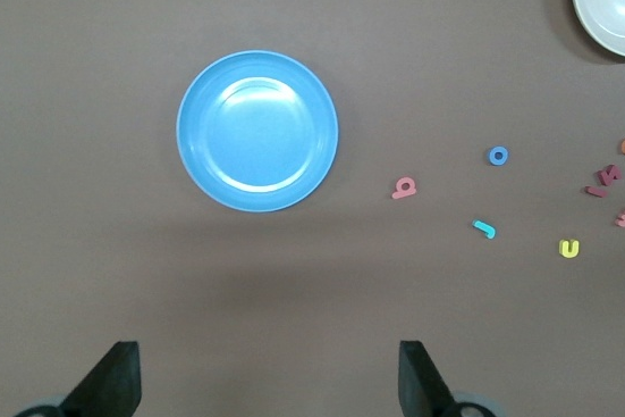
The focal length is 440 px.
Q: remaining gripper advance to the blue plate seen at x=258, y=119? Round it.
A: 40 centimetres
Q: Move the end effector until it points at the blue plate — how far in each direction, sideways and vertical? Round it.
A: 4 centimetres to the left, 11 centimetres up
